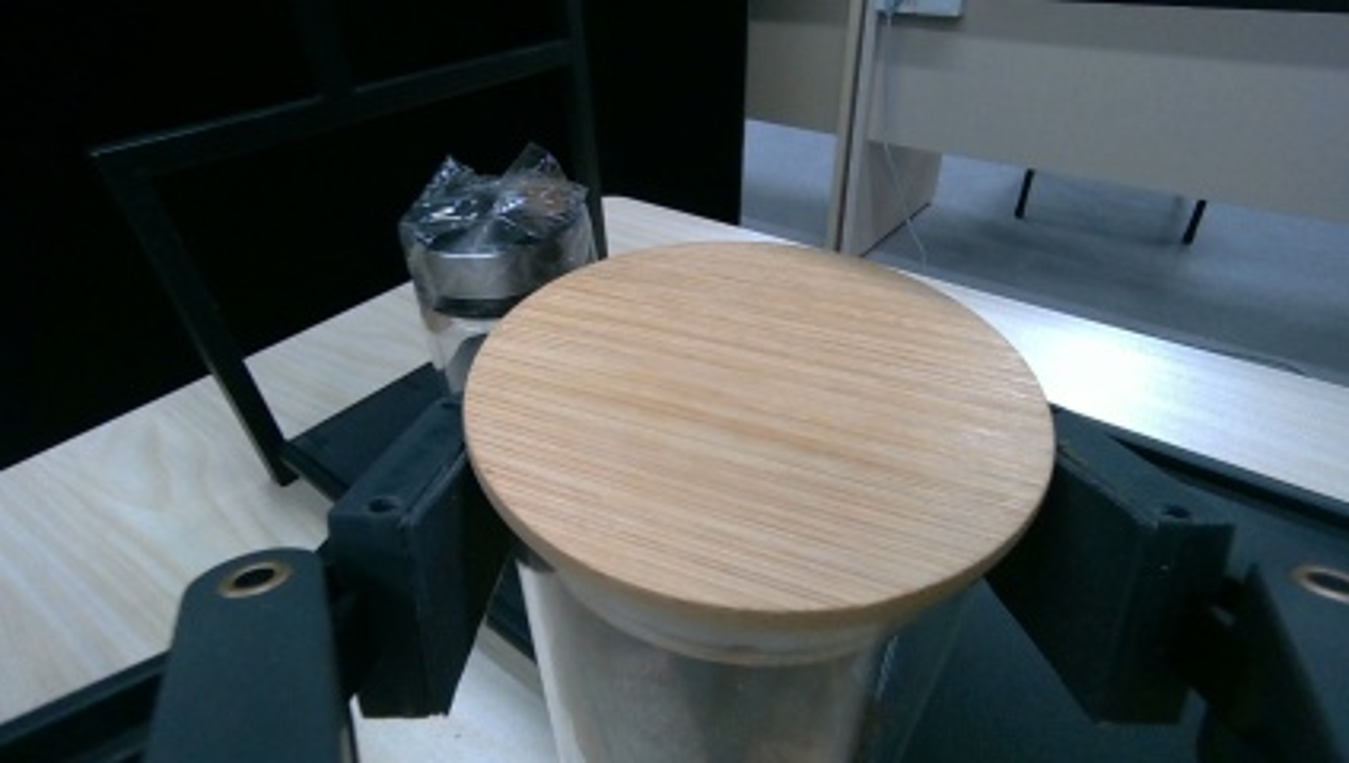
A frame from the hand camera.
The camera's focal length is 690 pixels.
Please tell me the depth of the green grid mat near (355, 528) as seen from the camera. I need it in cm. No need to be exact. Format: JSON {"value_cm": null}
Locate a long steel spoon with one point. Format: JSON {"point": null}
